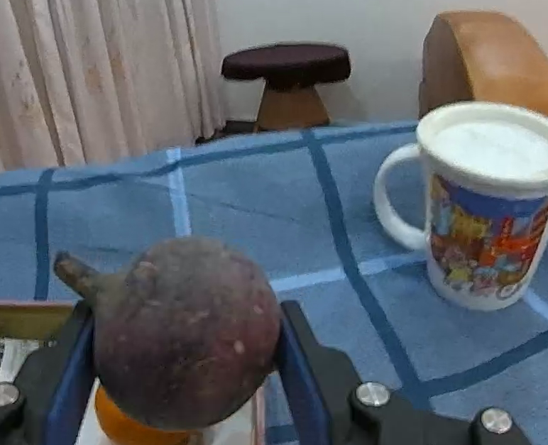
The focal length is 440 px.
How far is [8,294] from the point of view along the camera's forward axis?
261 mm

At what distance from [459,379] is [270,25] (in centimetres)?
244.8

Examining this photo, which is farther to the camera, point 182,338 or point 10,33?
point 10,33

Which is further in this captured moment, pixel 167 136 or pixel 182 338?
pixel 167 136

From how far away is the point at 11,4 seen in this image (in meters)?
1.053

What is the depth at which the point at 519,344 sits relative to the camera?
212 millimetres

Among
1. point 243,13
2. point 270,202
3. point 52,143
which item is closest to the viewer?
point 270,202

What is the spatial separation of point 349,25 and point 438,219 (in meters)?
2.277

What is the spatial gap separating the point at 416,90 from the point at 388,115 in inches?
8.92

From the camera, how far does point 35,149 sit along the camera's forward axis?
4.136ft

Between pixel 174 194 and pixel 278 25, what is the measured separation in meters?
2.305

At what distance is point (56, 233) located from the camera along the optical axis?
284 mm

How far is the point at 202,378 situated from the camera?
8.8 cm

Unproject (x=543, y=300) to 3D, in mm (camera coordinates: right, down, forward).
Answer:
(173, 49, 234)

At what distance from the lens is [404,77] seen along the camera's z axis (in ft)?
7.442

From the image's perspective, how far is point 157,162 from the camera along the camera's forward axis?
0.315 m

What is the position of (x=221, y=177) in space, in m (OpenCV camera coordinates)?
(-0.037, -0.032, 0.303)
